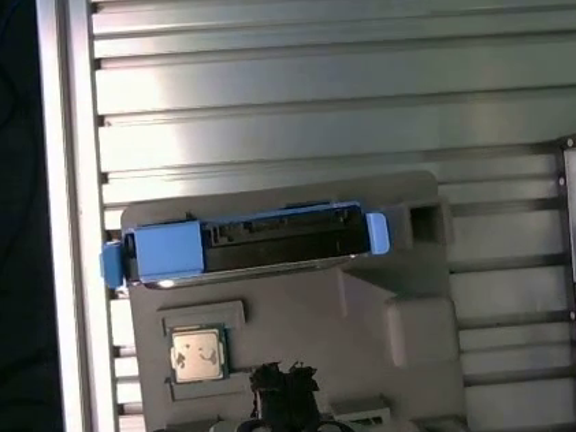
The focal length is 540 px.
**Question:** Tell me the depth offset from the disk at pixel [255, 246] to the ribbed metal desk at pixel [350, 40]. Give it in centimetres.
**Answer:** 16.1 centimeters.

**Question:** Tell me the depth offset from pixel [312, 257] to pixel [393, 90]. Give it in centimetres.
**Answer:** 16.2 centimeters.

